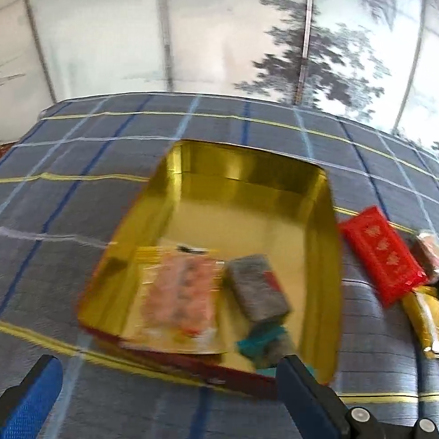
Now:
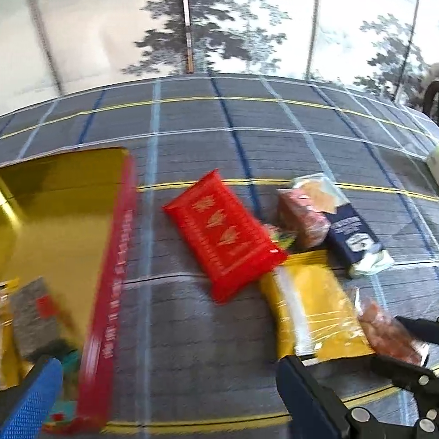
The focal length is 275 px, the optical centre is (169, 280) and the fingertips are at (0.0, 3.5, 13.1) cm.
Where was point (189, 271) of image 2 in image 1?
[364, 279]
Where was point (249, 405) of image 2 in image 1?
[402, 385]
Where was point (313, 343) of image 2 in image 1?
out of view
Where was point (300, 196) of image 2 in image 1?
[427, 244]
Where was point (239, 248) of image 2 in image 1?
[400, 269]
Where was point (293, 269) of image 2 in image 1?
[423, 295]
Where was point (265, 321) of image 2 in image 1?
[404, 327]
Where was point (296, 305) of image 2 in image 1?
[430, 319]
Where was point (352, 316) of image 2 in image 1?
out of view
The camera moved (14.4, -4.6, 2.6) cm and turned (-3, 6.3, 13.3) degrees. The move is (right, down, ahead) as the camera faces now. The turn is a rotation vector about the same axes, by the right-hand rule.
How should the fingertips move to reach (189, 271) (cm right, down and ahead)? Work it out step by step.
In image 1: (364, 279)
Lens distortion: too large to triangulate
Estimated depth: about 21.7 cm
Right of the camera = (x - centre x) * depth / focal length = (189 - 169) * 21.7 / 275 = 1.6 cm
Down from the camera = (y - centre y) * depth / focal length = (271 - 280) * 21.7 / 275 = -0.7 cm
From the fingertips = (right, down, depth) - fingertips = (1.6, -0.7, 21.7) - (0.0, 3.5, 13.1) = (1.6, -4.2, 8.6) cm
Would closing now pinch that exact spot? no
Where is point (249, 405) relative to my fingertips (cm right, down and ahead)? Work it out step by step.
In image 1: (402, 385)
Lens distortion: too large to triangulate
Estimated depth: about 16.3 cm
Right of the camera: about 5.3 cm
Down from the camera: about 8.2 cm
From the fingertips = (right, down, depth) - fingertips = (5.3, 8.2, 16.3) - (0.0, 3.5, 13.1) = (5.3, 4.7, 3.2) cm
Would closing now pinch that exact spot? no
